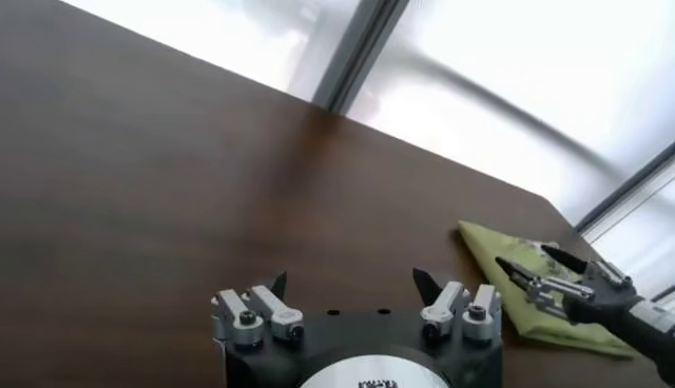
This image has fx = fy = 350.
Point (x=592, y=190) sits 125.2 cm from the camera.
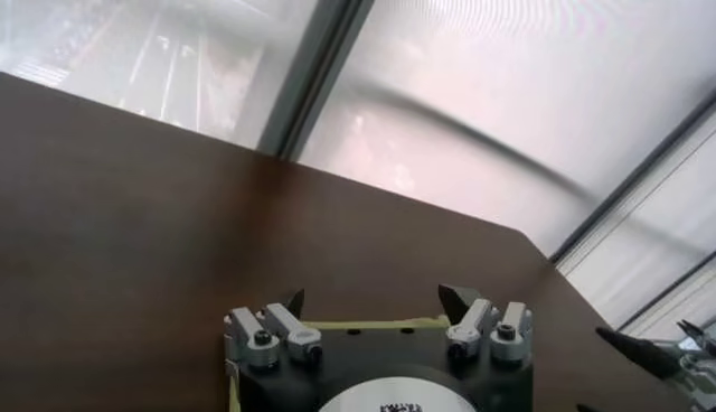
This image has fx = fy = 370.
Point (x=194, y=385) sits 27.3 cm from the camera.
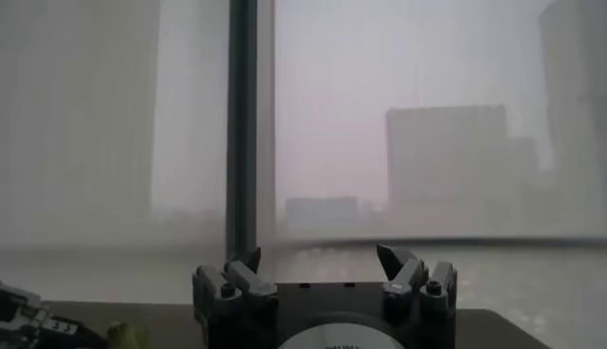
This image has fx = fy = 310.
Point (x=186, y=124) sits 103.8 cm from the camera.
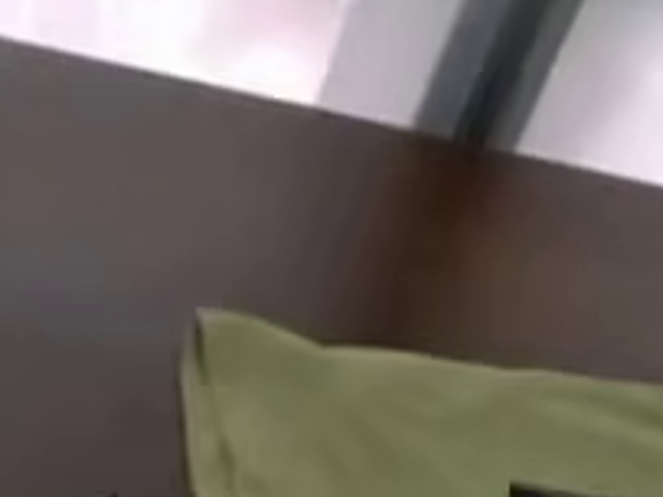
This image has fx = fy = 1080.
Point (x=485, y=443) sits 43.9 cm from the camera.
